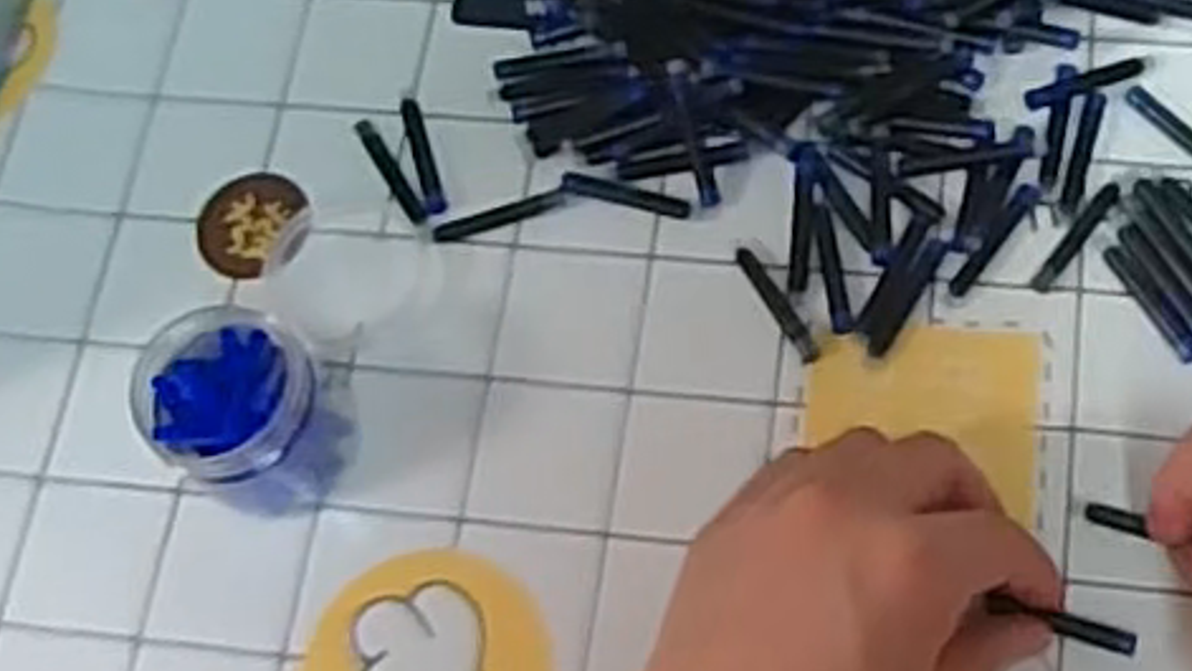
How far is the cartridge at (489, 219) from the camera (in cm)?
53.3
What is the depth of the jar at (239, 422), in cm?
48.3
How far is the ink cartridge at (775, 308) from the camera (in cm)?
51.4
